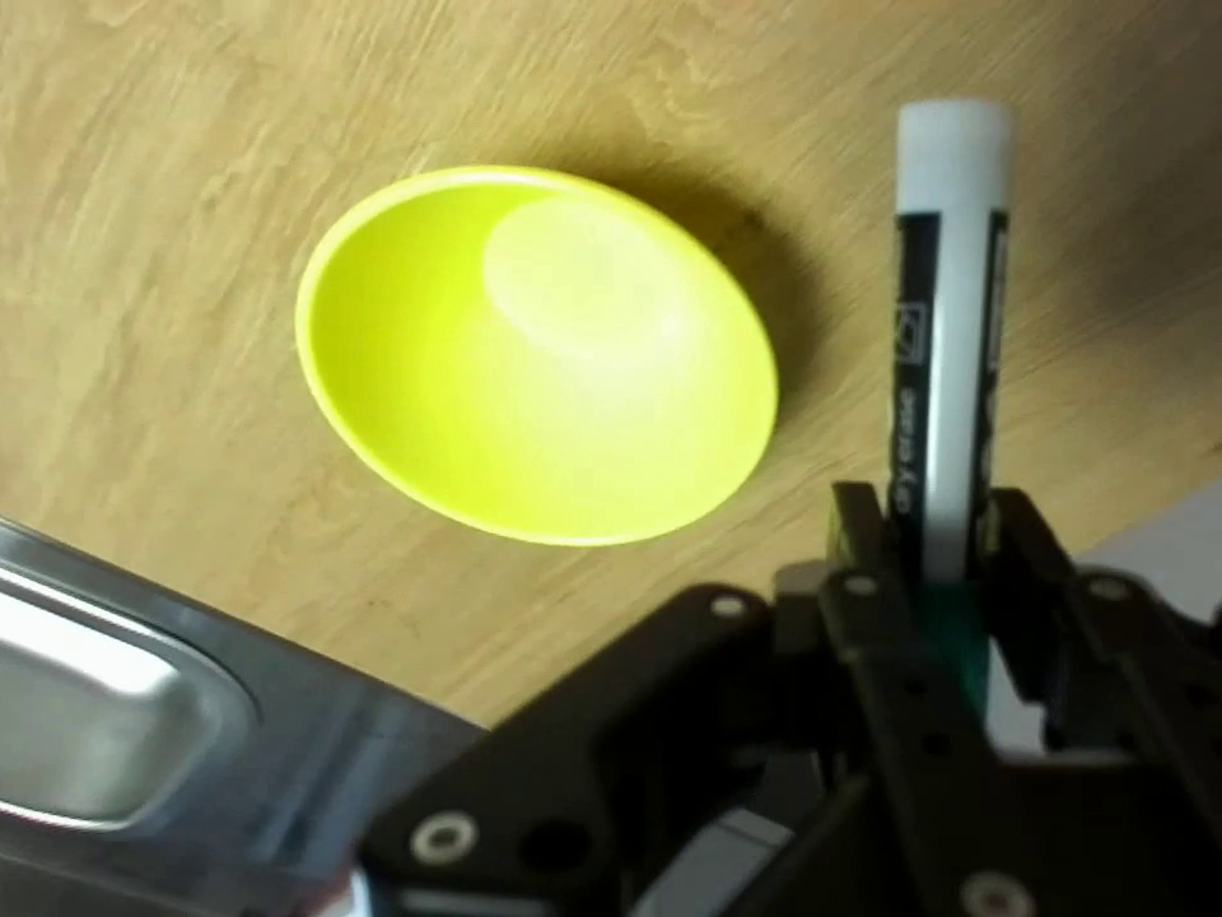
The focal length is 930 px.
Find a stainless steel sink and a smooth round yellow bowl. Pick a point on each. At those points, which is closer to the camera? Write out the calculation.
Stainless steel sink: at (36, 727), depth ≈ 67.4 cm
Smooth round yellow bowl: at (432, 354), depth ≈ 37.4 cm
Compare the depths: 37.4 < 67.4
Answer: smooth round yellow bowl
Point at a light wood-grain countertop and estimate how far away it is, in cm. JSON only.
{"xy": [111, 256], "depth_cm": 39.4}
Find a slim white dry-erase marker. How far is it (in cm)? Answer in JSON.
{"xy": [955, 319], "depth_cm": 14.0}
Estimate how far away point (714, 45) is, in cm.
32.6
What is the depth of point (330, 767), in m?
0.684
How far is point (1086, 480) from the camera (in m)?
0.456
